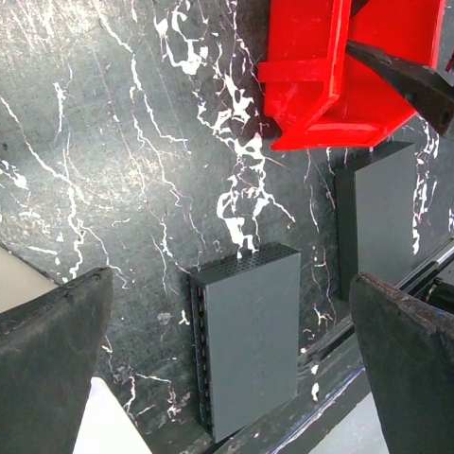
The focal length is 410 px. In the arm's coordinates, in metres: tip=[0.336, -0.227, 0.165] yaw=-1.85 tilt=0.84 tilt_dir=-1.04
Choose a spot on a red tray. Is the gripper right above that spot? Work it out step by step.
Red tray: pixel (305, 75)
Spot straight below the gripper: (90, 201)
Gap right in the image ≈ 0.130 m
Gap up in the image ≈ 0.078 m
Image right, in the arm's axes = (cos(yaw), sin(yaw)) = (cos(-1.85), sin(-1.85)) = (-0.276, -0.961)
Image up, in the arm's axes = (-sin(yaw), cos(yaw)) = (0.961, -0.276)
Move = gap right * image right + gap up * image up = 0.130 * (-0.276, -0.961) + 0.078 * (0.961, -0.276) = (0.039, -0.146) m
Goal = tip + move = (0.336, -0.227) + (0.039, -0.146) = (0.375, -0.373) m
Length of the move = sqrt(0.039^2 + (-0.146)^2) = 0.151 m
Lined up (within 0.02 m)? 0.151 >= 0.02, so no
